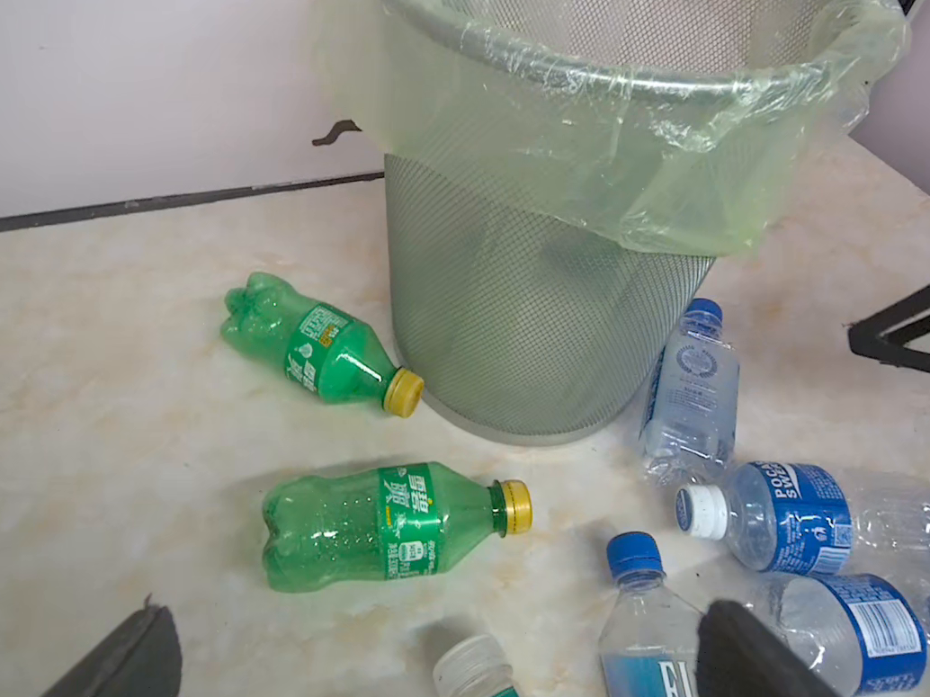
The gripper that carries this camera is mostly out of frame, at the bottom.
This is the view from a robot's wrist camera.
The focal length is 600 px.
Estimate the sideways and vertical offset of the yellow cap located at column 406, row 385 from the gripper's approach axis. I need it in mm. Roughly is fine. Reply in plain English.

To center the yellow cap located at column 406, row 385 on the tool axis, the gripper moves 13 mm left and 153 mm down.

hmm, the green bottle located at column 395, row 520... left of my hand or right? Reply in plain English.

Measured against the claw, the green bottle located at column 395, row 520 lies left.

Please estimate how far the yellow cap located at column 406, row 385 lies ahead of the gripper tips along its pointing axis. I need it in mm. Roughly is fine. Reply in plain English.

The remaining forward travel before the fingers are even with the yellow cap located at column 406, row 385 is 291 mm.

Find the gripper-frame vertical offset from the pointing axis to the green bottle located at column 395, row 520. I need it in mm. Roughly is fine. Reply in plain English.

In the end effector's frame, the vertical correction needed to align with the green bottle located at column 395, row 520 is 171 mm down.

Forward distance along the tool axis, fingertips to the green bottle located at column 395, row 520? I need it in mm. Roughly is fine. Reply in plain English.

The approach-axis offset between the TCP and the green bottle located at column 395, row 520 is 191 mm.

